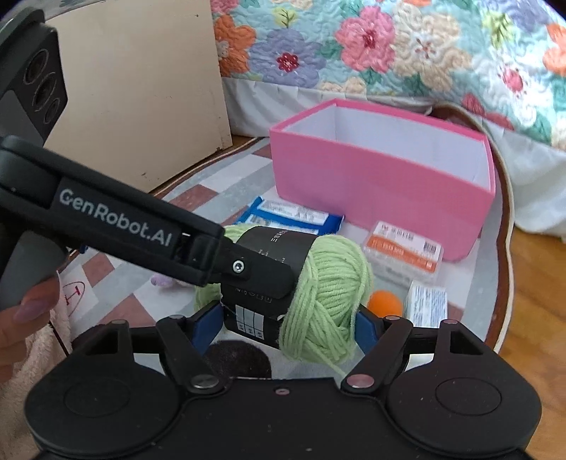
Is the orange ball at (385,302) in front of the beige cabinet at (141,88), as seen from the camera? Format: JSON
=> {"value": true}
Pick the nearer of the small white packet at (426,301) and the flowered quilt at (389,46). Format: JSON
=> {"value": "small white packet"}
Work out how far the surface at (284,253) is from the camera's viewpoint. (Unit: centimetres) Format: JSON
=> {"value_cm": 12.9}
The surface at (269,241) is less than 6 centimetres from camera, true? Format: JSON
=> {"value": false}
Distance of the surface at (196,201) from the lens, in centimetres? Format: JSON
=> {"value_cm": 41.3}
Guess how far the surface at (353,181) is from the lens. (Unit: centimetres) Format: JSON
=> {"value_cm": 29.9}
